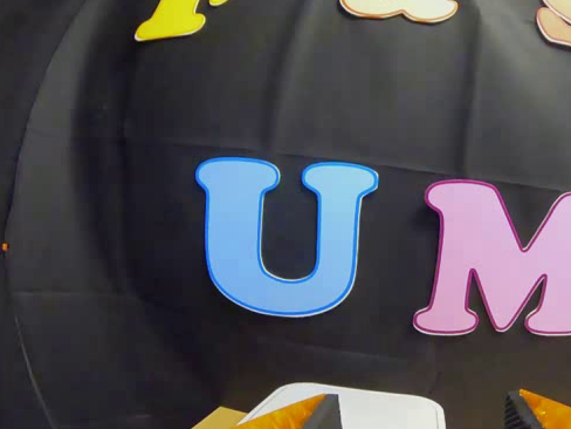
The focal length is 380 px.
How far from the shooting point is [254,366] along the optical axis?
711 mm

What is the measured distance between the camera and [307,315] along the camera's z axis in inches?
25.79

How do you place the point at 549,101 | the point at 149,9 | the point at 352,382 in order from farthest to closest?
1. the point at 149,9
2. the point at 352,382
3. the point at 549,101

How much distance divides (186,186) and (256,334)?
1.109 ft

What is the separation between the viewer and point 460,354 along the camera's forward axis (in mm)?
586

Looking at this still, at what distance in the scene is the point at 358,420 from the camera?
347mm

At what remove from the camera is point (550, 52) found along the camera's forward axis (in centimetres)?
51.2

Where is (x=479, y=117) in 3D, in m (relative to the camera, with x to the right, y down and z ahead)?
(0.319, -0.195, 0.557)

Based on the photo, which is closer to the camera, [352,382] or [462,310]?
[462,310]

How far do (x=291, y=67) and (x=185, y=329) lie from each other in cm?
61.3

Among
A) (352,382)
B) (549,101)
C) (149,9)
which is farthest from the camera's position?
(149,9)

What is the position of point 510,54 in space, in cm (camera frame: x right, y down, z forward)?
(38.2, -34.7, 53.7)

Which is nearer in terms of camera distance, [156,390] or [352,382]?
[352,382]

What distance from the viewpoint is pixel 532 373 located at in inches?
21.44

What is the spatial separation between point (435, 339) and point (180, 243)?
518 mm

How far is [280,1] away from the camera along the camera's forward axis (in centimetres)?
64.9

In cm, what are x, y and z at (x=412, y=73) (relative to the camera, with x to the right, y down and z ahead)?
(20.5, -28.7, 59.1)

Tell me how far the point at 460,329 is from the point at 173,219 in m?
0.580

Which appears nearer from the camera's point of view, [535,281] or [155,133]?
[535,281]

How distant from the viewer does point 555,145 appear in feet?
1.684

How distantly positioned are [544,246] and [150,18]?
999 mm

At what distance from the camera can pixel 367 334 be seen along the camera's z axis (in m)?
0.633

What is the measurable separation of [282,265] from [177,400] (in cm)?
48.4
